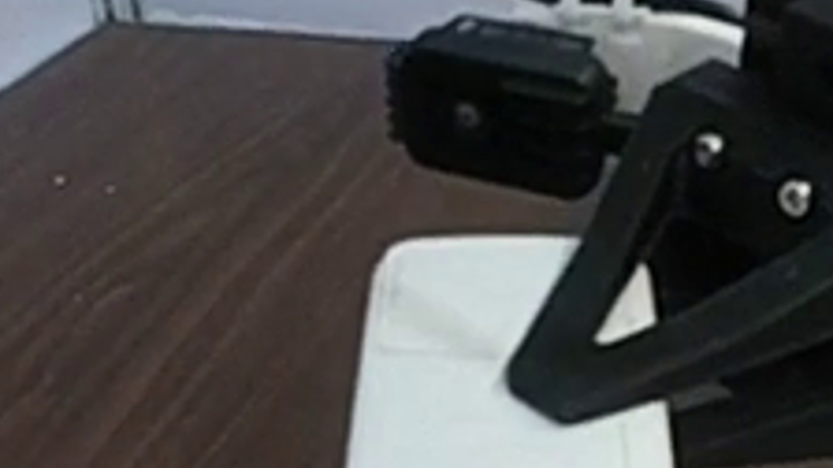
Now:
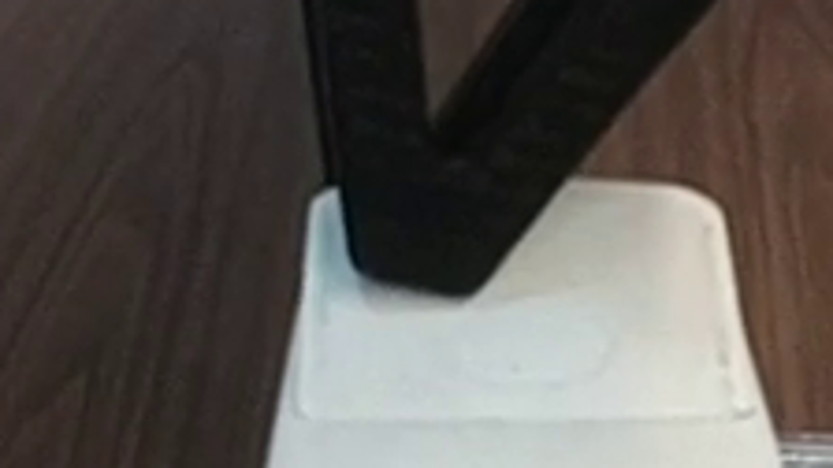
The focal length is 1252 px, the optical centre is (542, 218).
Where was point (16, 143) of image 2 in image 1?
hidden
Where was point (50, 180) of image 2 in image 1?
hidden
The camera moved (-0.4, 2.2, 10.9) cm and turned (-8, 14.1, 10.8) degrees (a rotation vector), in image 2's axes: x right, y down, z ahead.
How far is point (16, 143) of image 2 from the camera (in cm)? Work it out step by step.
In image 1: hidden, so can't triangulate
Depth by eye: about 36.5 cm
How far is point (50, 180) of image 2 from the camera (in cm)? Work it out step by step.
In image 1: hidden, so can't triangulate
Depth by eye: about 34.7 cm
